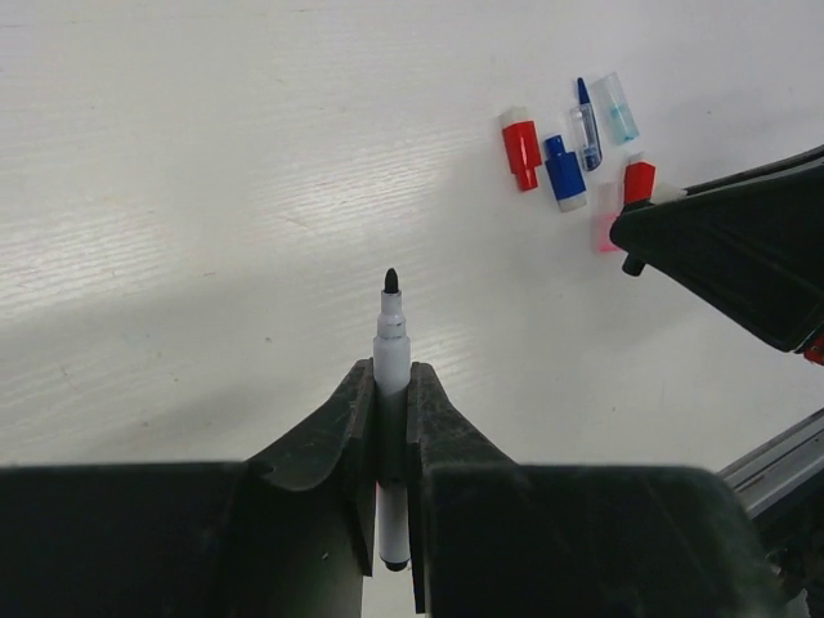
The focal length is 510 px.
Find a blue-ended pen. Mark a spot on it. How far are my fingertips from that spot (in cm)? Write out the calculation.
Where the fingertips would meet: pixel (395, 371), depth ≈ 14.9 cm
Blue-ended pen: pixel (585, 125), depth ≈ 27.8 cm
Ahead = object depth − fingertip depth = 27.8 − 14.9 = 12.9 cm
Right of the fingertips ≈ 10.0 cm
Down from the fingertips ≈ -12.2 cm
Straight-line distance = √(ahead² + right² + down²) = √(12.9² + 10.0² + (-12.2)²) = 20.4 cm
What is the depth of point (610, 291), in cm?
29.7
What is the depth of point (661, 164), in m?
0.308
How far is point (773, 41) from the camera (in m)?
0.345
